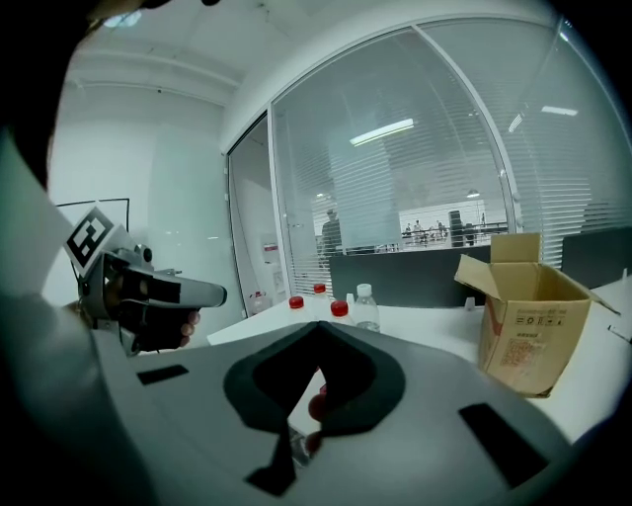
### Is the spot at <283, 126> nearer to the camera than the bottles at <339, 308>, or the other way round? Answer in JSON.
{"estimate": "bottles at <339, 308>"}

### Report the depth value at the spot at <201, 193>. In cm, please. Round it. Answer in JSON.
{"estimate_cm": 130}

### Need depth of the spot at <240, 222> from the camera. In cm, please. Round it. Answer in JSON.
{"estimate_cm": 192}

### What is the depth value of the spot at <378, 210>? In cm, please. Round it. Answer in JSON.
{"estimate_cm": 68}

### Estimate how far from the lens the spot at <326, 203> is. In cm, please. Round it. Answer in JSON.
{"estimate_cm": 84}

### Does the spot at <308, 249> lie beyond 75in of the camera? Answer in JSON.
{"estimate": false}

